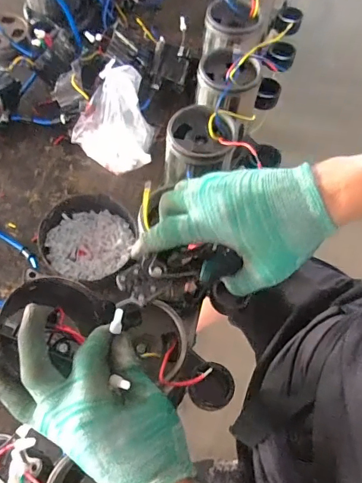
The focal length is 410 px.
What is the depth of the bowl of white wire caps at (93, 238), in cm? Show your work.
Edge pixels: (37, 236), (136, 236)
Actual span: about 15.3 cm
Span in the image = 136 - 37 = 99 px
Depth = focal length * actual span / span in the image = 410 * 15.3 / 99 = 63.4 cm
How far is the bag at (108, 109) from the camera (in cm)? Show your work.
Edge pixels: (112, 58), (111, 173)
Actual span: about 19.6 cm
Span in the image = sqrt((112 - 111)^2 + (173 - 58)^2) = 115 px
Depth = focal length * actual span / span in the image = 410 * 19.6 / 115 = 69.9 cm
